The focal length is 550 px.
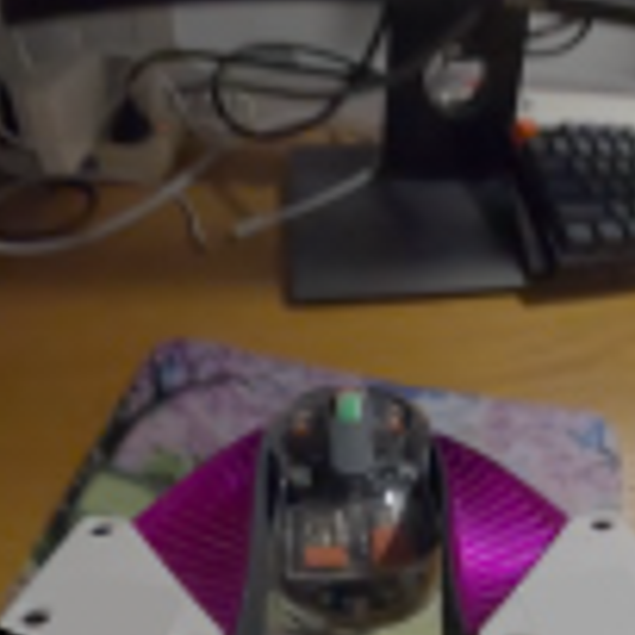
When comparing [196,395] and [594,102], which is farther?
[594,102]

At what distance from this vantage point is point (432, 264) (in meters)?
0.35

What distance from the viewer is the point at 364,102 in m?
0.50

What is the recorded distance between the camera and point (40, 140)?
364 millimetres

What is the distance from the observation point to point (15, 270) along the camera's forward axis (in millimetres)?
358

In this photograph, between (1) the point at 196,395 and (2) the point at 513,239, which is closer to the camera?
(1) the point at 196,395

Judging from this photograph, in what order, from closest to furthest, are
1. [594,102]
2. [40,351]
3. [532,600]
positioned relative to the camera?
1. [532,600]
2. [40,351]
3. [594,102]

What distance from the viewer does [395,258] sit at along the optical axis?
1.165 feet

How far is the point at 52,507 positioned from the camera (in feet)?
0.78

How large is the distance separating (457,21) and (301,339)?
0.21 metres

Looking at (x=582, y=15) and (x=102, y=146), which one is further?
(x=102, y=146)

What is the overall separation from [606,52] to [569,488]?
51.9 centimetres

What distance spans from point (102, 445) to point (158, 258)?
15.4cm

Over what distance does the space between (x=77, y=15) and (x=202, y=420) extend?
0.22 m

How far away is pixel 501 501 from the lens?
11.4cm

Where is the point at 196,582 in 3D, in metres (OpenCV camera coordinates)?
(-0.023, 0.050, 0.091)

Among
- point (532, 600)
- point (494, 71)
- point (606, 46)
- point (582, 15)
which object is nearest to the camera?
point (532, 600)

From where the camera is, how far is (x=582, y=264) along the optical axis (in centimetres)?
31.9

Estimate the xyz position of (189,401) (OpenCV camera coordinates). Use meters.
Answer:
(-0.068, 0.046, 0.285)

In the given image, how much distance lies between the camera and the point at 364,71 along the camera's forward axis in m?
0.37

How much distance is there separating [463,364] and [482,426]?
45mm

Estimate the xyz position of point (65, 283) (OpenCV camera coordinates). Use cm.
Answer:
(-17.6, -1.9, 35.1)

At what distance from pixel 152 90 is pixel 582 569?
0.46m
